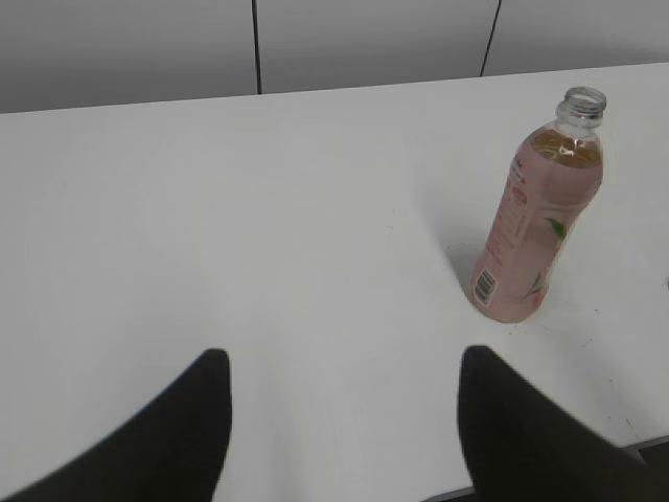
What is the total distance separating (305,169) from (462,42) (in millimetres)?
331

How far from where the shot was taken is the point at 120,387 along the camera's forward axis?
0.336m

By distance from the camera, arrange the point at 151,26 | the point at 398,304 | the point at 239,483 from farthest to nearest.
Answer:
the point at 151,26
the point at 398,304
the point at 239,483

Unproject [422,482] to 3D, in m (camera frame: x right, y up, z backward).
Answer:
(0.050, -0.144, -0.302)

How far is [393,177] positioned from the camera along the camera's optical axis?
0.508 metres

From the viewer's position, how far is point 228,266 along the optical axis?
412 millimetres

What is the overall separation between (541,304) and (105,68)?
54.0 centimetres

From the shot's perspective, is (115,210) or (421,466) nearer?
(421,466)

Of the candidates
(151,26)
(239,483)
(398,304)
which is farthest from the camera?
(151,26)

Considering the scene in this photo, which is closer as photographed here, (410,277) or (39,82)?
(410,277)

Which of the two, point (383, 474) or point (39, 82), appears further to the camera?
point (39, 82)

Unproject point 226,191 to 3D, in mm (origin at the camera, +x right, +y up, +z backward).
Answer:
(-104, 42, -477)

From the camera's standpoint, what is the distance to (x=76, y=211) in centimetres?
44.5

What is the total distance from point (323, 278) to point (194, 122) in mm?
257

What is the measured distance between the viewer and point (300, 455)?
308 mm

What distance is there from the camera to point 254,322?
37.3cm

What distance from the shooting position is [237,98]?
1.948 ft

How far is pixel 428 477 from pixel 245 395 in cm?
12.3

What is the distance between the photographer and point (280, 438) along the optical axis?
314mm

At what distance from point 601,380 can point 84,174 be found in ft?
1.522

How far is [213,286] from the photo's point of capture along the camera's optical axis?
0.396 meters

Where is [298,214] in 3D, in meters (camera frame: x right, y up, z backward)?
(-0.035, 0.020, -0.461)

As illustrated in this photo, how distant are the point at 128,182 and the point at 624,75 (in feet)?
2.168
